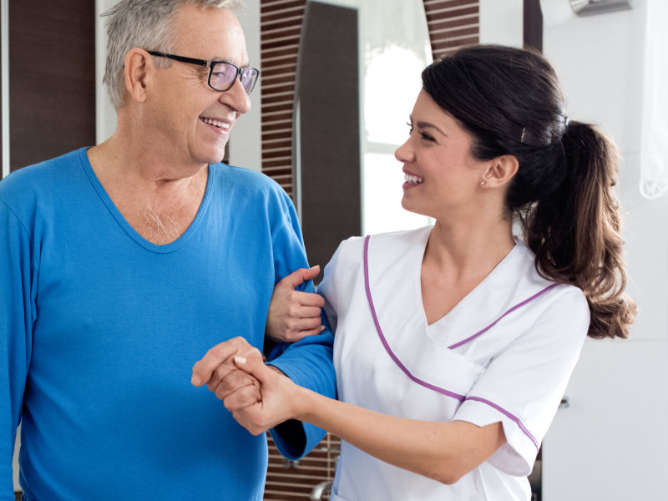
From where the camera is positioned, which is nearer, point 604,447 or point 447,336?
point 447,336

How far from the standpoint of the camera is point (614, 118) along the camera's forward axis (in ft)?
6.26

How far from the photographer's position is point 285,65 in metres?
2.46

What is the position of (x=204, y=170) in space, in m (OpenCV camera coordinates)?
(-0.15, -0.09, 1.32)

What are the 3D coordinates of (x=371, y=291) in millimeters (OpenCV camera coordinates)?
(40, 45, 1241)

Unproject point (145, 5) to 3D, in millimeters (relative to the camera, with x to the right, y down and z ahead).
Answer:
(-205, -266, 1228)

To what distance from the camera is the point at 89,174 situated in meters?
1.23

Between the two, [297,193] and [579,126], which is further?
[297,193]

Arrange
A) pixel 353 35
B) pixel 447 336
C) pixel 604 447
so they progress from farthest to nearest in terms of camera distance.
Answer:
pixel 353 35, pixel 604 447, pixel 447 336

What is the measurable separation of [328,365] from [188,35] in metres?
0.38

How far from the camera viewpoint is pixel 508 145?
1.18 metres

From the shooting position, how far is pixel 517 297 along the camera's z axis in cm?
118

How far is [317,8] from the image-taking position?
2367 millimetres

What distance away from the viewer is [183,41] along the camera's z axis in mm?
1202

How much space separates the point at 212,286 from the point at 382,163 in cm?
106

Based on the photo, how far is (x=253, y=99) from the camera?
2492mm

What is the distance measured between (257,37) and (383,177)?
1.60 feet

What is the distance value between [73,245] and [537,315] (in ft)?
1.59

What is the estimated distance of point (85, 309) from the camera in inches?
46.5

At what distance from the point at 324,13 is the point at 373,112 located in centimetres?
25

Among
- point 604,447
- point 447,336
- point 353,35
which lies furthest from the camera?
point 353,35

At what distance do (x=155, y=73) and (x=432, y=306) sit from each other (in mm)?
386

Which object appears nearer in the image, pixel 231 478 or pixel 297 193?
pixel 231 478
